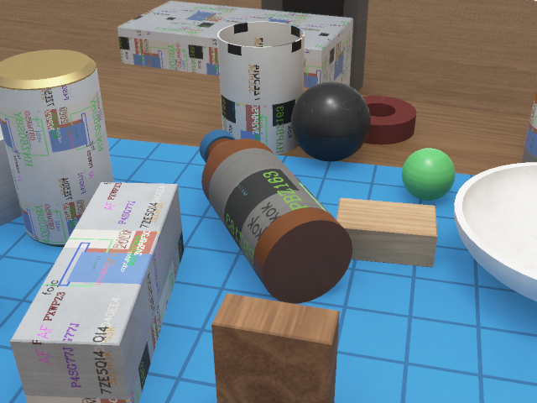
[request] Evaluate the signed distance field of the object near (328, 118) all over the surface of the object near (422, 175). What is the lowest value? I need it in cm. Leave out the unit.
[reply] 4.5
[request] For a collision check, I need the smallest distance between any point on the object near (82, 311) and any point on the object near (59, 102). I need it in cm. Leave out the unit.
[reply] 1.4
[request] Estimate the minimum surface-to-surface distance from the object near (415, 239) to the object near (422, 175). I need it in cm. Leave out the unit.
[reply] 3.5
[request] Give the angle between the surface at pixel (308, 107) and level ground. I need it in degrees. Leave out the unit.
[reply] 52
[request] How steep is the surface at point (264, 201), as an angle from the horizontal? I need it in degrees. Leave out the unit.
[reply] 27
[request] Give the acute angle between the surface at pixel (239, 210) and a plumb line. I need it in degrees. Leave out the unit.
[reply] 31
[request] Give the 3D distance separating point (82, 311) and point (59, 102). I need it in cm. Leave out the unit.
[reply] 14.7
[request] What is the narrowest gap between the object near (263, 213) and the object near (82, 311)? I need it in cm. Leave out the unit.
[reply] 2.6
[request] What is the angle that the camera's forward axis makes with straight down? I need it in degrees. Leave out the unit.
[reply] 59
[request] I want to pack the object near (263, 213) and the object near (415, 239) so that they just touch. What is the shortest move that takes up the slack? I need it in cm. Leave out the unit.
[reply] 0.6
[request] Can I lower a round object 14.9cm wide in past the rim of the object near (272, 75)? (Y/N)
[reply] N.
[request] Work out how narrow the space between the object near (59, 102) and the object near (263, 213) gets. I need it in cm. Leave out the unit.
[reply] 6.2
